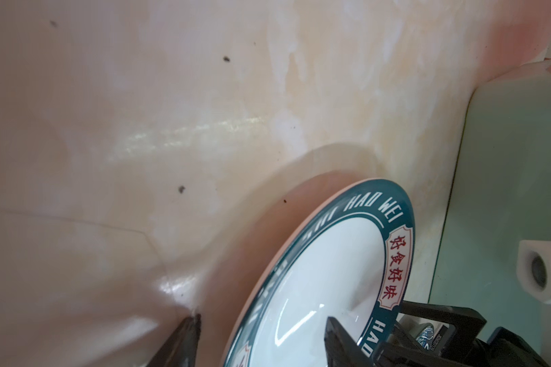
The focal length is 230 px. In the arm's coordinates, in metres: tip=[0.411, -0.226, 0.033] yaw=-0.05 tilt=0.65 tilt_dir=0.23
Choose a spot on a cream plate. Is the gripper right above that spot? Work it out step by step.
Cream plate: pixel (338, 270)
Going straight down, the gripper lands at: (255, 319)
Error right in the picture ≈ 0.072 m
Error up in the picture ≈ -0.009 m, ignoring height (the point only appears above the landing spot because of the viewpoint)
Picture right, in the arm's axes = (cos(yaw), sin(yaw)) = (cos(-0.05), sin(-0.05)) = (0.999, -0.050)
Picture up, in the arm's axes = (-sin(yaw), cos(yaw)) = (0.050, 0.999)
Move = error right * picture right + error up * picture up = 0.072 * (0.999, -0.050) + (-0.009) * (0.050, 0.999) = (0.071, -0.013) m
Target = tip + move = (0.411, -0.226) + (0.071, -0.013) = (0.482, -0.239) m
Length of the move = sqrt(0.071^2 + (-0.013)^2) = 0.072 m
Lined up (within 0.02 m)? 0.072 >= 0.02, so no
